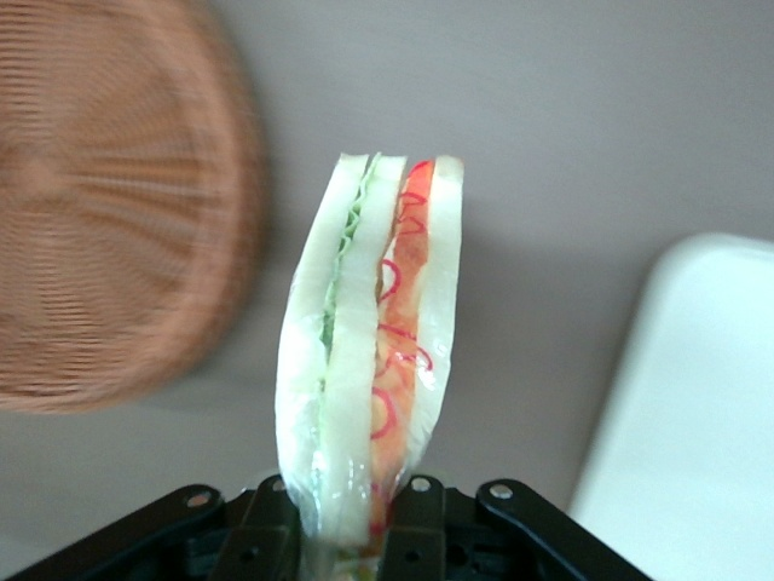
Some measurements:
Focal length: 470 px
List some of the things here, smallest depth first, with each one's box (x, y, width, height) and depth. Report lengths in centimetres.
1. round brown wicker basket: [0, 0, 265, 412], 29.0 cm
2. white plastic tray: [571, 235, 203, 346], 31.1 cm

